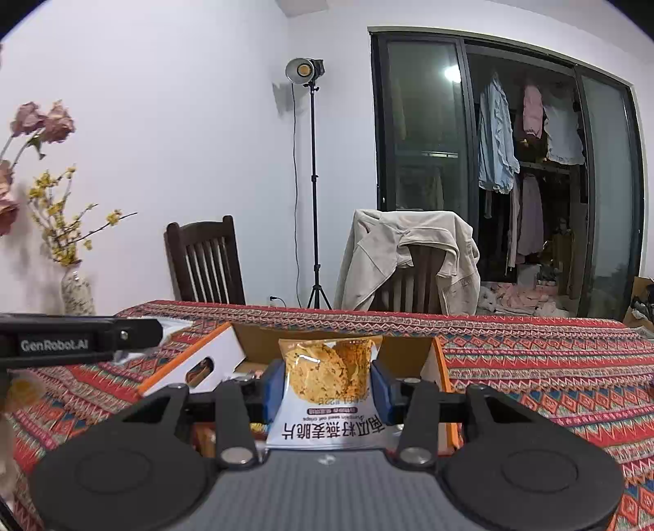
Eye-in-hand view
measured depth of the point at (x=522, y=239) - 8.9ft
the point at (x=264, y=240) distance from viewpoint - 5.1ft
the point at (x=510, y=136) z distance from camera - 6.5ft
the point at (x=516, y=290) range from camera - 9.9ft
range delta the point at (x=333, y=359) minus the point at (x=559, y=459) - 0.3ft
